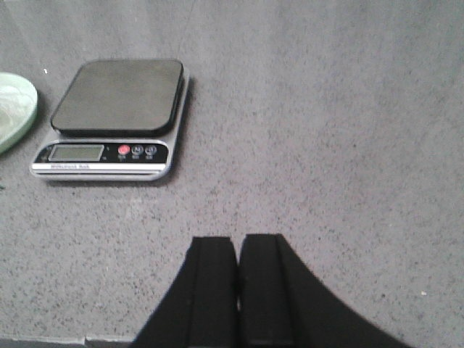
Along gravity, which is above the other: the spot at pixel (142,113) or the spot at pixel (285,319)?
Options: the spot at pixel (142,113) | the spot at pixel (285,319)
the spot at pixel (285,319)

